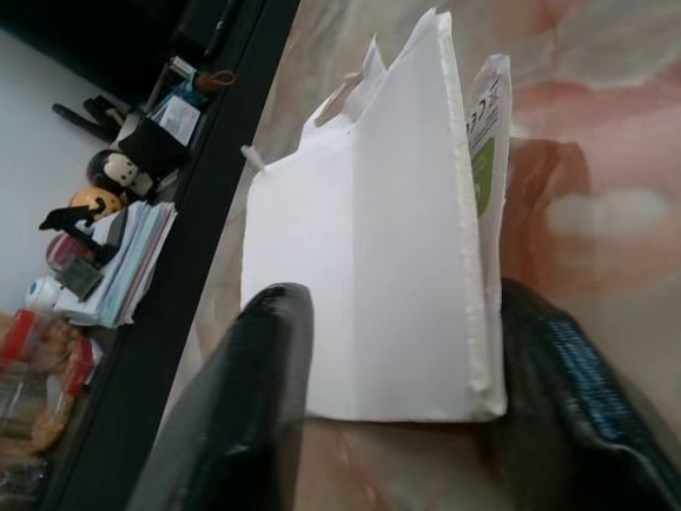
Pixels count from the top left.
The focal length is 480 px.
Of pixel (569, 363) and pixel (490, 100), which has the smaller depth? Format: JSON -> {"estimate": "pixel (569, 363)"}
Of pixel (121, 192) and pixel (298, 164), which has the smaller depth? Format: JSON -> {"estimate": "pixel (298, 164)"}
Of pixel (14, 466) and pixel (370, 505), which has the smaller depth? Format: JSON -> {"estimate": "pixel (370, 505)"}
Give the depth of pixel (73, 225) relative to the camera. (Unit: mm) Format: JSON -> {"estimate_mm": 870}
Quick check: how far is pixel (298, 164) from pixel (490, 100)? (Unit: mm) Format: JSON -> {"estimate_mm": 89}
